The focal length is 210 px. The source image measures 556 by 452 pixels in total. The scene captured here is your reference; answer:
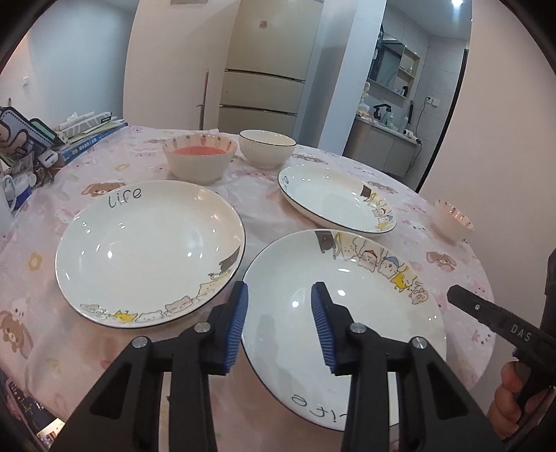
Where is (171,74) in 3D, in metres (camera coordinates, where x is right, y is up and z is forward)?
(-0.824, 1.235, 1.189)

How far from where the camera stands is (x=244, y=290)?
0.369 ft

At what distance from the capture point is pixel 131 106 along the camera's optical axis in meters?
1.273

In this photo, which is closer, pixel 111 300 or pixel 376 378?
pixel 376 378

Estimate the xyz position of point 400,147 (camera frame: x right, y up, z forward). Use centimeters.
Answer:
(115.4, 78.7, 164.7)

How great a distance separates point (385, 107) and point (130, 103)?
232.6cm

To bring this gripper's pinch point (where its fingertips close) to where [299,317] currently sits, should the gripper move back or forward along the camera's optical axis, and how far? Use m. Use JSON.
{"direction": "forward", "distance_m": 0.042}

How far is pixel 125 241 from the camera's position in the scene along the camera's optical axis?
192 millimetres

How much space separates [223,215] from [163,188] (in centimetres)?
9.7

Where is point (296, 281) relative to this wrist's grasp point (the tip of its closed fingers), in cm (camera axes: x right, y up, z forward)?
(1.9, -1.2, 6.8)

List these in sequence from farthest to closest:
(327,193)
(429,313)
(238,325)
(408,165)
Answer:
(408,165) > (327,193) > (429,313) > (238,325)

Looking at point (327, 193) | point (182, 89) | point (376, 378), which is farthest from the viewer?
point (182, 89)

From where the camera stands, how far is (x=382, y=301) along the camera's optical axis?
7.97 inches

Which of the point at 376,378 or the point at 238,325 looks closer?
the point at 376,378

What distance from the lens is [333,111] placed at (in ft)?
4.459

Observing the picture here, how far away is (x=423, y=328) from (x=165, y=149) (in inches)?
16.13

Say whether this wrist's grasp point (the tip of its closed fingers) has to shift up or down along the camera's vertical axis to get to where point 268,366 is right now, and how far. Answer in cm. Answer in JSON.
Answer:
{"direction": "down", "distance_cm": 5.4}

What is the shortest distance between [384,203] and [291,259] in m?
0.243

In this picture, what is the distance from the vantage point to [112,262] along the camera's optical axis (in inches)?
6.61

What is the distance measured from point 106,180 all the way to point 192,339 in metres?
0.362

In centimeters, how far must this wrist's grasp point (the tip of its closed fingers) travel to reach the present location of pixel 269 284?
5.0

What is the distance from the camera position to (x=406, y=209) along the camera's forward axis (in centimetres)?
43.6

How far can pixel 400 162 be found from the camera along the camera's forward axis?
1766 millimetres

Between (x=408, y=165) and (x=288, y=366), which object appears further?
(x=408, y=165)

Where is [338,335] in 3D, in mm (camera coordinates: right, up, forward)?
(25, -41, 75)

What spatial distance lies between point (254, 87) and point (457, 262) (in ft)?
4.394

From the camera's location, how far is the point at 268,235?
253 mm
